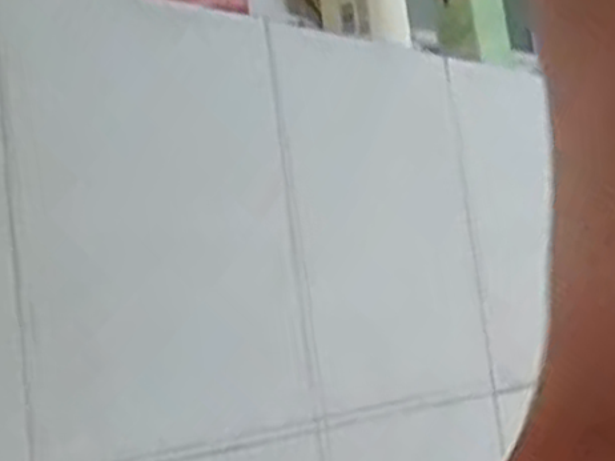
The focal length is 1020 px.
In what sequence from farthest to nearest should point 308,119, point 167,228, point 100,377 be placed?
1. point 308,119
2. point 167,228
3. point 100,377

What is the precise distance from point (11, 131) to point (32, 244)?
2.39 inches

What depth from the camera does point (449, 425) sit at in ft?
2.474

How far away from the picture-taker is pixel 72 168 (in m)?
0.578

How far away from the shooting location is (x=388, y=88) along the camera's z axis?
2.718 ft

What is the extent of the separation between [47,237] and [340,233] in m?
0.238

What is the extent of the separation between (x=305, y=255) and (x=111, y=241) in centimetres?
14.8

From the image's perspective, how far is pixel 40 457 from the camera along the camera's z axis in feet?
1.685

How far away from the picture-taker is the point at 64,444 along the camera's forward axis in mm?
530

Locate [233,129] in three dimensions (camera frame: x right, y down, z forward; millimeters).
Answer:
(-48, -66, 675)

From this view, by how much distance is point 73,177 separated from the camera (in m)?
0.578

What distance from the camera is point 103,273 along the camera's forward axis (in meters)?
0.579

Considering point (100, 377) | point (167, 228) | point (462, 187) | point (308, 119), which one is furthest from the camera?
point (462, 187)

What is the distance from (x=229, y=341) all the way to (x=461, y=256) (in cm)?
25.6

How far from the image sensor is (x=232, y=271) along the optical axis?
0.649 metres

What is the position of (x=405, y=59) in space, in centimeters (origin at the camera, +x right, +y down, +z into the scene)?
(8.3, -14.5, 85.9)

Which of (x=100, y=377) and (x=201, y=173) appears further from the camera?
(x=201, y=173)

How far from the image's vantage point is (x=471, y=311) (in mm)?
806

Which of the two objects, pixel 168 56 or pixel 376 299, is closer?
pixel 168 56

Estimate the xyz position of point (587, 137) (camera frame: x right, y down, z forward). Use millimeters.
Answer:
(96, -31, 344)

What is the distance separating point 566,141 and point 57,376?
308 millimetres

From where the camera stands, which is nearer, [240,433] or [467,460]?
[240,433]

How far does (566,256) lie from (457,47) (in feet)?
2.067
